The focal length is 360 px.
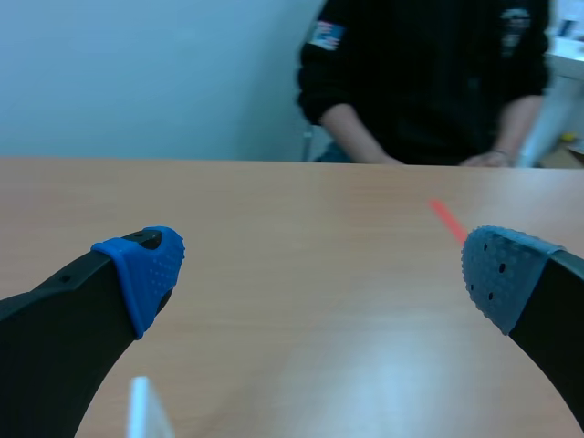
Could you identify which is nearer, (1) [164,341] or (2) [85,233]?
(1) [164,341]

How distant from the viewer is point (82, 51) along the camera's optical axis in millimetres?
589

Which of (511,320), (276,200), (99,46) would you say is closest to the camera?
(511,320)

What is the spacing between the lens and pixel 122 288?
0.085 metres

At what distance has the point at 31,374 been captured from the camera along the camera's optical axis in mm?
62

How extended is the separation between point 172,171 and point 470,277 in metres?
0.419

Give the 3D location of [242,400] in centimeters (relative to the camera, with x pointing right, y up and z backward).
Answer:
(-3.6, -11.8, -24.2)

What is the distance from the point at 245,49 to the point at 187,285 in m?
0.535

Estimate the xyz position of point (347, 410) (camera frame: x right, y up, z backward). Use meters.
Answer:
(0.036, -0.126, -0.245)

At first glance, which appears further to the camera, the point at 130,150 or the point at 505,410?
the point at 130,150

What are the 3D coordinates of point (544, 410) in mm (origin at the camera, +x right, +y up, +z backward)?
(183, -135, -261)

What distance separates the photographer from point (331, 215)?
41.6cm

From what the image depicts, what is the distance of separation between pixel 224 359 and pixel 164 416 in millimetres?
53

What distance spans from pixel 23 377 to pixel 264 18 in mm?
727

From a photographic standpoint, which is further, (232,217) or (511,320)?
(232,217)

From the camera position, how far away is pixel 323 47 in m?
0.648

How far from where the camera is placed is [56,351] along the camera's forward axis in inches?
2.64

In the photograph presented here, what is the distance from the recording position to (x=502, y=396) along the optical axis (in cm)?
26.5

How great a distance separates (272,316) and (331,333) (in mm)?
51

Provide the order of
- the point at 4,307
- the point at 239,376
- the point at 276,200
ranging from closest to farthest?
the point at 4,307 → the point at 239,376 → the point at 276,200

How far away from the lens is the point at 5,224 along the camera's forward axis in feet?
1.140

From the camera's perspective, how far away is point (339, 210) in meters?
0.428

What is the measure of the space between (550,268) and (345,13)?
0.670 metres
